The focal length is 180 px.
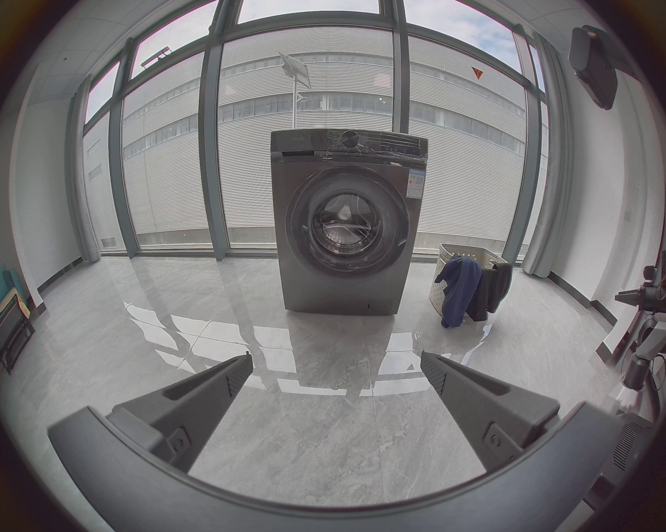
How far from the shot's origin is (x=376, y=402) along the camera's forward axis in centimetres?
51.4

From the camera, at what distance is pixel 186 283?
1119 mm

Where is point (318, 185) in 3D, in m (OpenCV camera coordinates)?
(-0.051, -0.288, 0.618)

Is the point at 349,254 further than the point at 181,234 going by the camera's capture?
No

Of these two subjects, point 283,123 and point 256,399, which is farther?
point 283,123

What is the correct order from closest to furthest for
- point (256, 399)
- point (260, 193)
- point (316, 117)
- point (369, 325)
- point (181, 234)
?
point (256, 399), point (369, 325), point (316, 117), point (260, 193), point (181, 234)

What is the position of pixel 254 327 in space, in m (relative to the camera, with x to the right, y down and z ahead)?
(-0.380, 0.303, 0.812)

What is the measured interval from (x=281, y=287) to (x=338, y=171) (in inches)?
31.25

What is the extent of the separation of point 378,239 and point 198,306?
1058mm

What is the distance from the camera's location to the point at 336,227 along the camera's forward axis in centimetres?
71.2

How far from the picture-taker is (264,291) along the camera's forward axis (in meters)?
1.091

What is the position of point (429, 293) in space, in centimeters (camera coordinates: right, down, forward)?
(60.6, 17.6, 103.6)

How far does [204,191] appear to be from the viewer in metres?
1.200

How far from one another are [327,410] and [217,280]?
1126mm

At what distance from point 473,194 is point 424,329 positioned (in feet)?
4.449

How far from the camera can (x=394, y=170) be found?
58.9 centimetres

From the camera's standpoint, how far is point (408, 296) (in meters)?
1.072

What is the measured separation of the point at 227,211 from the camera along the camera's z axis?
1426 mm

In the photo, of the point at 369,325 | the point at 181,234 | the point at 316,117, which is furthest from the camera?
the point at 181,234

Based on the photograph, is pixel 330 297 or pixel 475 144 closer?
pixel 330 297

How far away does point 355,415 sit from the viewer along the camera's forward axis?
47.7cm

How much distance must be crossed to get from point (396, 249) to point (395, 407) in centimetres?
59.7

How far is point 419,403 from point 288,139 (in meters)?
1.042
